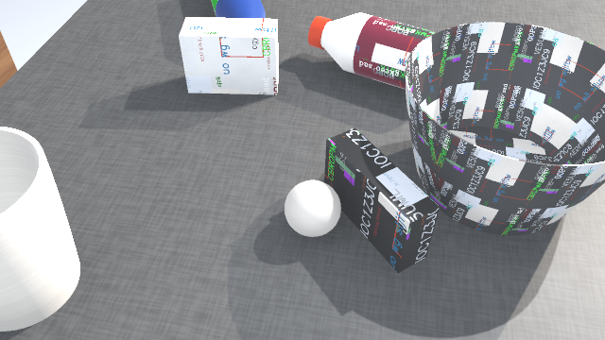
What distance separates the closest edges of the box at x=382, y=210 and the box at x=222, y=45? 12.5 cm.
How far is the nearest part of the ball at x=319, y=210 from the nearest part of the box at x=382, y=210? 0.7 cm.
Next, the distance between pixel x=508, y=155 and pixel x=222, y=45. 25.8 cm.
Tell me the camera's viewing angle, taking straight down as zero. 45°.
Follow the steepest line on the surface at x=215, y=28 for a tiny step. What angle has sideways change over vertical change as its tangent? 90°.
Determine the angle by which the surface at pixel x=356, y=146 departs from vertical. 90°.
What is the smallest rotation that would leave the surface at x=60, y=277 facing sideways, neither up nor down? 5°.
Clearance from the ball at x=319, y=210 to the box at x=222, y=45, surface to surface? 14.1 cm.
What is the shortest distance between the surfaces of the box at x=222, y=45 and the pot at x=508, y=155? 12.7 cm.
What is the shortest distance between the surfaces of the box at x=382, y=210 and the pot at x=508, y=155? 2.3 cm.
